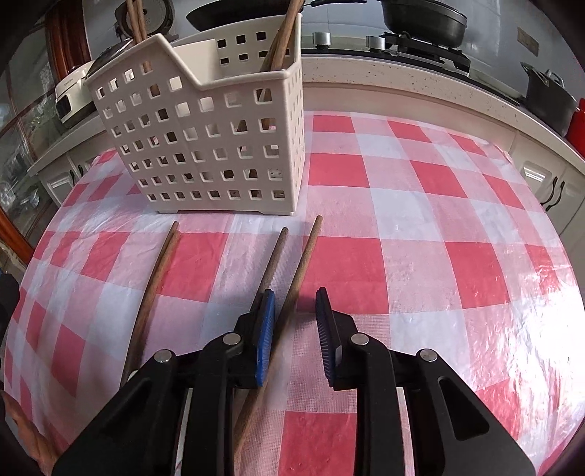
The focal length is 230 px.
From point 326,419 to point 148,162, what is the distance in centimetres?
21.0

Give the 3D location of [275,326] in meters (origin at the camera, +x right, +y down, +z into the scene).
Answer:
(-0.011, 0.049, 0.123)

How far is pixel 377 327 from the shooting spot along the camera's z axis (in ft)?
0.389

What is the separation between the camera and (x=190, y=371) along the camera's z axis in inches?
2.49

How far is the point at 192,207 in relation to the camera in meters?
0.179

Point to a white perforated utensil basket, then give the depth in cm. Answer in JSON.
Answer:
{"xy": [205, 139], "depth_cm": 12.4}

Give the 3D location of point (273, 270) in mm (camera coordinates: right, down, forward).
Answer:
(-13, 18, 146)

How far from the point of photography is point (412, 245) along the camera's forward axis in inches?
5.94

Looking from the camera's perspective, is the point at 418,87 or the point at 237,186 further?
the point at 418,87

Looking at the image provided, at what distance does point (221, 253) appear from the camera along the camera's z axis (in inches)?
6.23

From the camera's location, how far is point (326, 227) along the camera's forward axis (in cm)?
16.7

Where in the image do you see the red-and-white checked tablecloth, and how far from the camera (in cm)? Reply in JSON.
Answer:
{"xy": [421, 227], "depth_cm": 16.1}

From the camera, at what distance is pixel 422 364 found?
0.201 ft

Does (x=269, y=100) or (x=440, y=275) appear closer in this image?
(x=269, y=100)

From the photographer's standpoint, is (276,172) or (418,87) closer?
(276,172)

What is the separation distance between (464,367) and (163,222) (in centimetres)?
26.3

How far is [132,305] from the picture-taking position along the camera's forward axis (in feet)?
0.439

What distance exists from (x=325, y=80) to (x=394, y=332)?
1.029ft

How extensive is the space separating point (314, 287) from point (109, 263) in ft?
0.614
